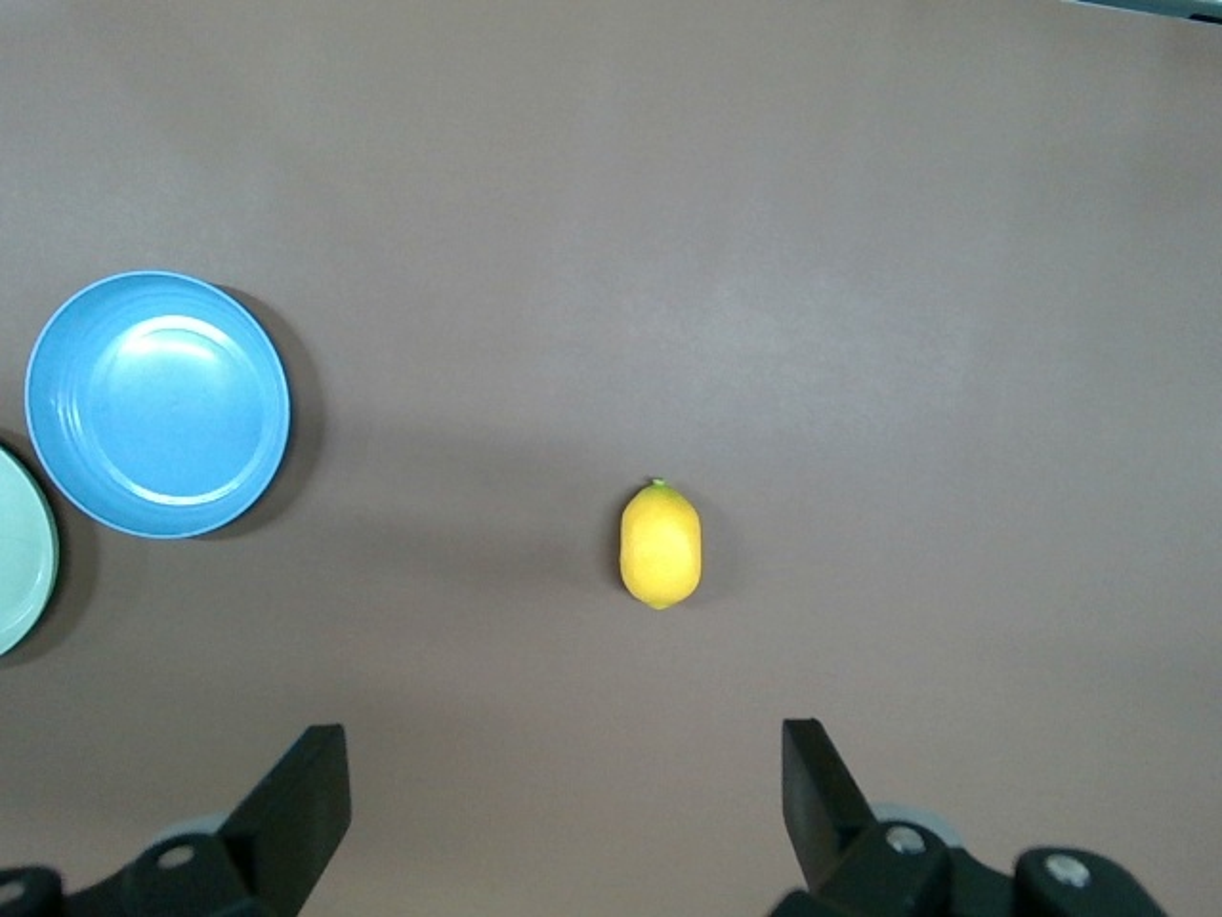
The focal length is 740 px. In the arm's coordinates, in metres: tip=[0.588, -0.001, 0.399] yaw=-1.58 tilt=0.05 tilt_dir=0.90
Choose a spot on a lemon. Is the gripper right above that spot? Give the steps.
Lemon: pixel (661, 545)
Going straight down, the gripper lands at: (618, 495)
Error right in the image ≈ 0.031 m
Error up in the image ≈ -0.028 m
Image right, in the arm's axes = (cos(yaw), sin(yaw)) = (cos(-1.58), sin(-1.58)) = (-0.009, -1.000)
Image up, in the arm's axes = (-sin(yaw), cos(yaw)) = (1.000, -0.009)
Move = error right × image right + error up × image up = 0.031 × (-0.009, -1.000) + (-0.028) × (1.000, -0.009) = (-0.028, -0.031) m
Target = tip + move = (0.588, -0.001) + (-0.028, -0.031) = (0.560, -0.032) m
Length of the move = √((-0.028)² + (-0.031)²) = 0.042 m
Lined up (within 0.02 m)? 0.042 ≥ 0.02, so no
